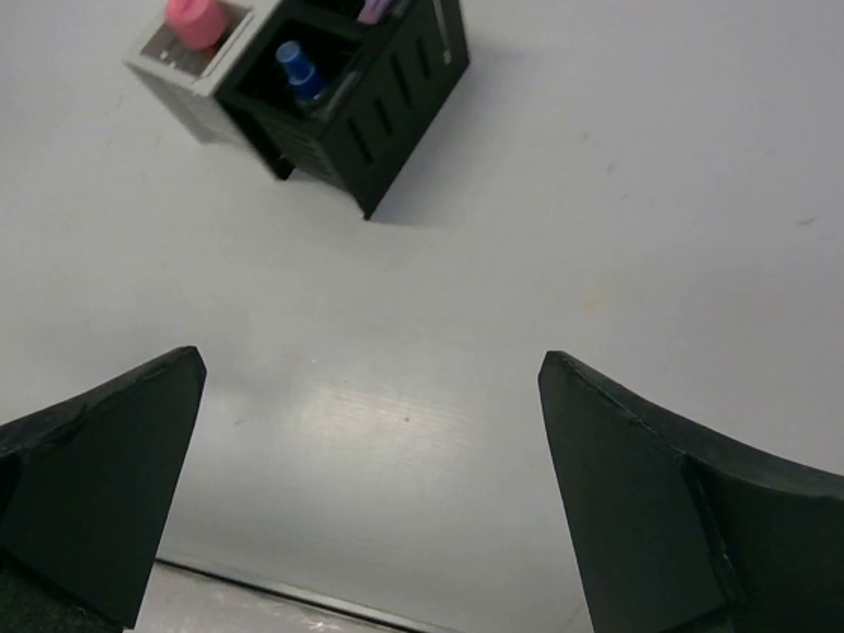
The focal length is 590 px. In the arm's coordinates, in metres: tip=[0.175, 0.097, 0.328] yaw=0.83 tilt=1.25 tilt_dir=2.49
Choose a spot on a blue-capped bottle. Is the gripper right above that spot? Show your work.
Blue-capped bottle: at (308, 88)
Where the gripper would land: (502, 465)
Offset right in the image ≈ -0.113 m
Offset up in the image ≈ 0.263 m
Image right, in the arm's axes = (cos(yaw), sin(yaw)) = (cos(0.83), sin(0.83)) = (0.675, 0.738)
Image up, in the arm's axes = (-sin(yaw), cos(yaw)) = (-0.738, 0.675)
Move = offset right × image right + offset up × image up = -0.113 × (0.675, 0.738) + 0.263 × (-0.738, 0.675) = (-0.270, 0.094) m
Target = tip + move = (0.175, 0.097) + (-0.270, 0.094) = (-0.095, 0.191) m
Length of the move = √((-0.270)² + 0.094²) = 0.286 m
Lined up (within 0.02 m)? 0.286 ≥ 0.02, so no
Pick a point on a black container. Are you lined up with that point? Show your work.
Black container: at (393, 73)
Where the gripper would land: (502, 465)
Offset right in the image ≈ -0.055 m
Offset up in the image ≈ 0.285 m
Image right, in the arm's axes = (cos(yaw), sin(yaw)) = (cos(0.83), sin(0.83)) = (0.675, 0.738)
Image up, in the arm's axes = (-sin(yaw), cos(yaw)) = (-0.738, 0.675)
Move = offset right × image right + offset up × image up = -0.055 × (0.675, 0.738) + 0.285 × (-0.738, 0.675) = (-0.247, 0.152) m
Target = tip + move = (0.175, 0.097) + (-0.247, 0.152) = (-0.072, 0.249) m
Length of the move = √((-0.247)² + 0.152²) = 0.290 m
Lined up (within 0.02 m)? 0.290 ≥ 0.02, so no
